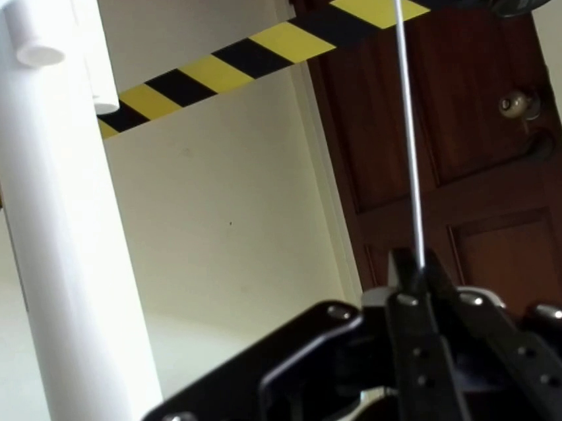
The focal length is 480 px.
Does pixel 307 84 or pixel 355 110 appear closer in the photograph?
pixel 355 110

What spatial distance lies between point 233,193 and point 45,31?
1.422 m

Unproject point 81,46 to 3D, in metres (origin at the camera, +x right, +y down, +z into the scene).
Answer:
(-0.079, -0.066, 0.204)

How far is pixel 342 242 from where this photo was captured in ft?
5.423

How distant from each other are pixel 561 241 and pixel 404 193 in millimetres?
492

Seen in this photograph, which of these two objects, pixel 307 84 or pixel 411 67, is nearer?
pixel 411 67

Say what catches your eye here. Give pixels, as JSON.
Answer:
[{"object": "thin metal wire", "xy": [409, 123]}]

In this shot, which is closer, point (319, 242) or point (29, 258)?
point (29, 258)

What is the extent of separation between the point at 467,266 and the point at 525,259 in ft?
0.592

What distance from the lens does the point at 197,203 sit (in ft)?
5.080

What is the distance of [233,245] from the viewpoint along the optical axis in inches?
61.49

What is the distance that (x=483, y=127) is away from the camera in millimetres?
1058

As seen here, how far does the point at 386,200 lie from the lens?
143.0cm

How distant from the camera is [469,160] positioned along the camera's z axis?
1116 mm

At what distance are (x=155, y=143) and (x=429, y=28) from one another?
2.855 ft

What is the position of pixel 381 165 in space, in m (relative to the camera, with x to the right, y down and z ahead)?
(0.300, -0.136, 1.421)

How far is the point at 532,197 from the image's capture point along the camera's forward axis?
3.188 feet

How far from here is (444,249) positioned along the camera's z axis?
1.244 meters
